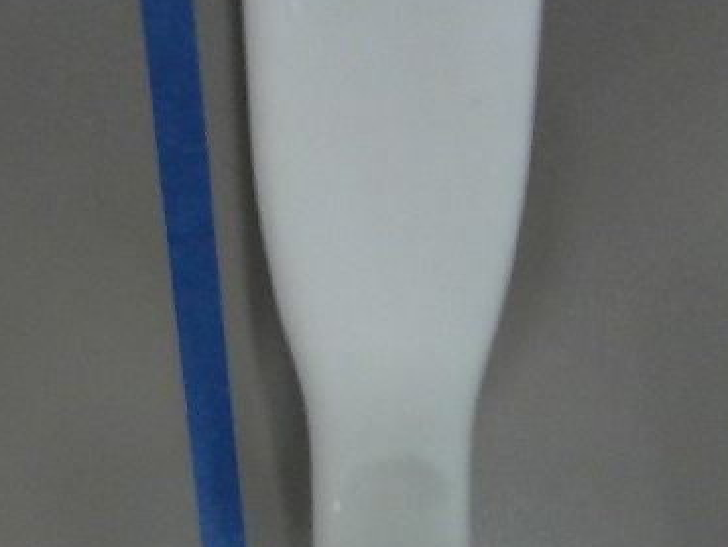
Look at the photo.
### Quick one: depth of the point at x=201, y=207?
About 7.2 in.

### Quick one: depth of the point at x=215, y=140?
About 7.0 in.

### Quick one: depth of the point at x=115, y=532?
About 8.0 in.

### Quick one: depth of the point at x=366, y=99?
About 5.7 in.

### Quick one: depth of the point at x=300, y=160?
About 5.9 in.

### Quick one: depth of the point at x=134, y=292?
About 7.3 in.

